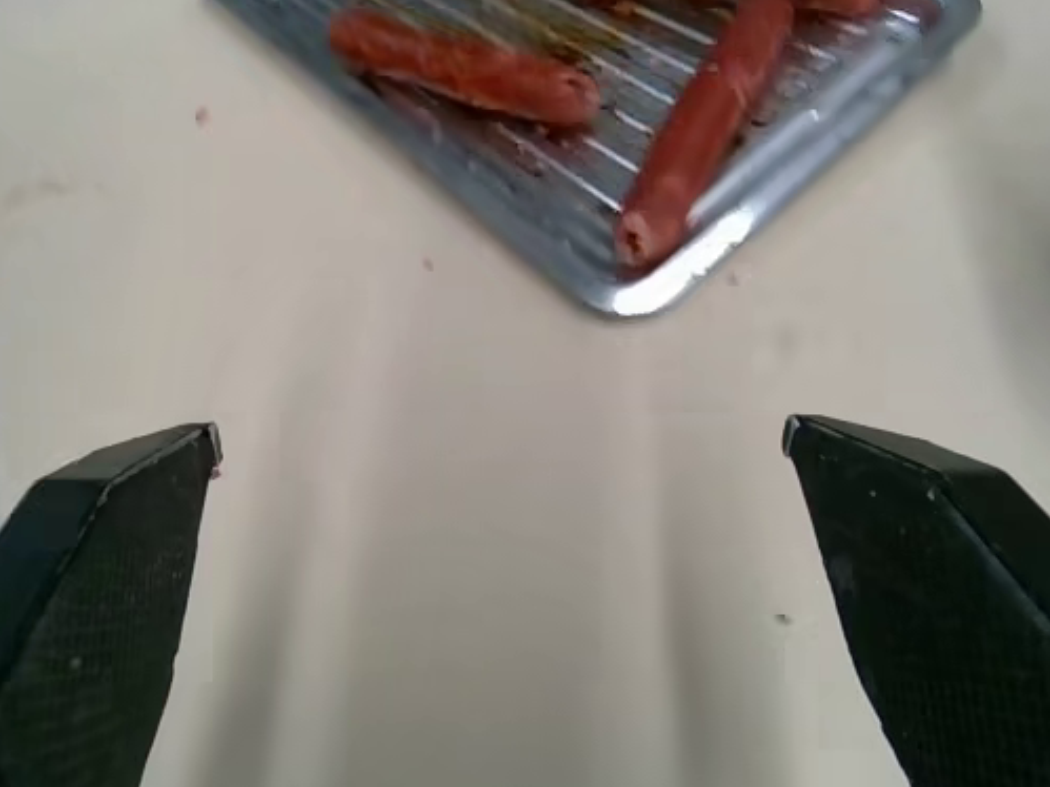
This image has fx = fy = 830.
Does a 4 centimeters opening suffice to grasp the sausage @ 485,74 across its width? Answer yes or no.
yes
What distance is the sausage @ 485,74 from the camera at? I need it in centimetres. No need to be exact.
24 centimeters
